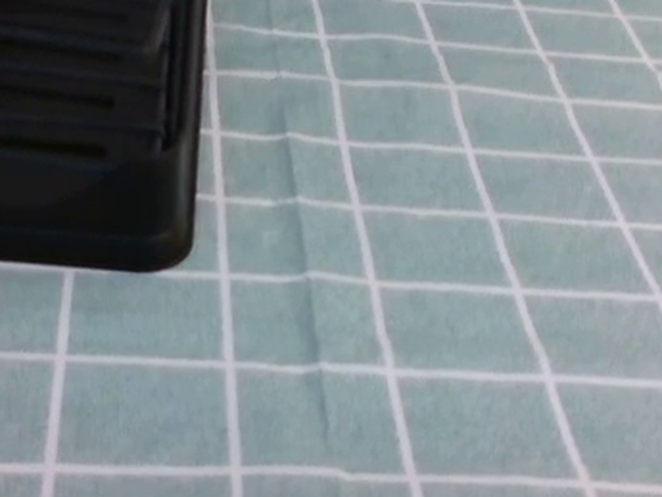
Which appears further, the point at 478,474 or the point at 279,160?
the point at 279,160

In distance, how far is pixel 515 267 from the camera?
417 millimetres

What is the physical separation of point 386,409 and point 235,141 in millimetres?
140

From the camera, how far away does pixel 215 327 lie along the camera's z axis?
367mm

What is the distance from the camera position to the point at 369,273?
1.312 ft

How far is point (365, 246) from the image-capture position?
411 mm

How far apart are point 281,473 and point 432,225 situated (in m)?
0.133

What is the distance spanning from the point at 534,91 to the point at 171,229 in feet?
0.665

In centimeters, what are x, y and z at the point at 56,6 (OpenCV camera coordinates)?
(-11.6, -10.2, 48.5)

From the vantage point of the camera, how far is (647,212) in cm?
45.7

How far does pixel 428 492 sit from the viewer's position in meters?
0.333

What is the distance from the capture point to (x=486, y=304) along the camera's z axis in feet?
1.311

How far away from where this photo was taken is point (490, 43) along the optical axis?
536mm

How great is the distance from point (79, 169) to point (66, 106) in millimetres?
69

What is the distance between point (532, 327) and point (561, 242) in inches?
1.99

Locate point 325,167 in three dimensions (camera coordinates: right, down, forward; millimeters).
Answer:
(-2, -31, 442)

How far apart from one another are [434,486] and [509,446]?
0.100 ft

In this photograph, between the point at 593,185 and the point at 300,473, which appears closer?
the point at 300,473

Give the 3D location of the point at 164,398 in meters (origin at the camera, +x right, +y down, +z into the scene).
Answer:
(-0.049, 0.044, 0.340)

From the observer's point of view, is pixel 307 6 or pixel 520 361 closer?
pixel 520 361

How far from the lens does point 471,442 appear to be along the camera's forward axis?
1.148ft
